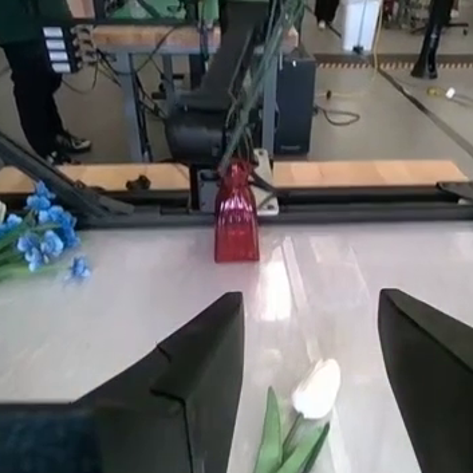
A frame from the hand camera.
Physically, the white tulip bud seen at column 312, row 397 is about 47 millimetres in length.
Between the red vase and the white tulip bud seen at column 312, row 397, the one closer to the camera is the white tulip bud.
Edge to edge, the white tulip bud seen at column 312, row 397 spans 30 millimetres.
